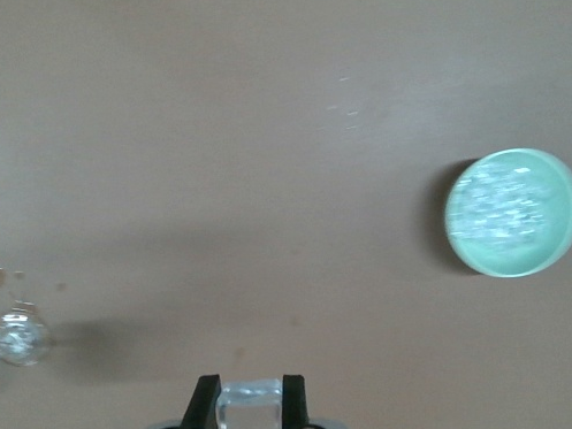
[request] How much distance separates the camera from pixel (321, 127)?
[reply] It's about 50.5 centimeters away.
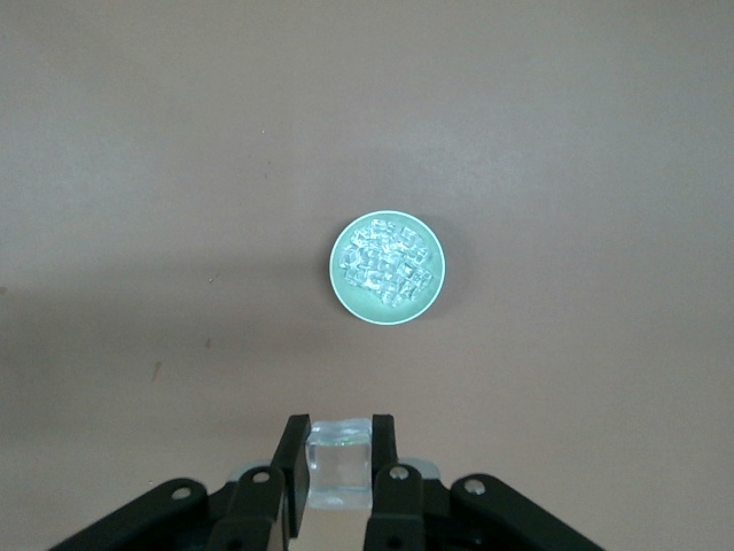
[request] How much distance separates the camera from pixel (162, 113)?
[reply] It's about 54.4 centimeters away.
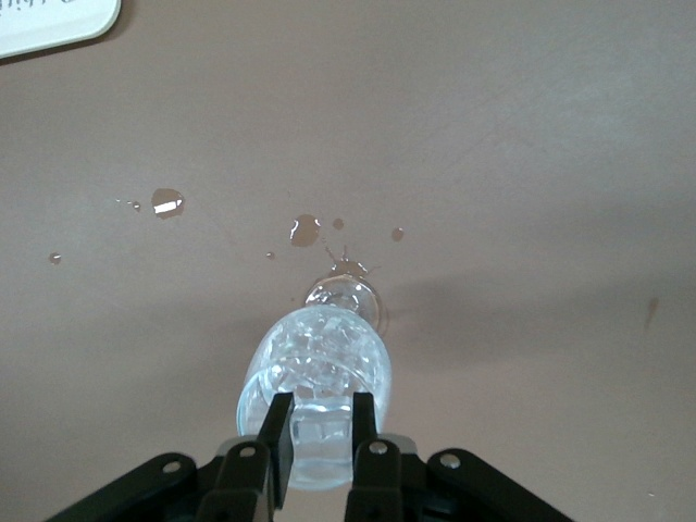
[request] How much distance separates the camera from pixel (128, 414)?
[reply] It's about 40.1 centimeters away.
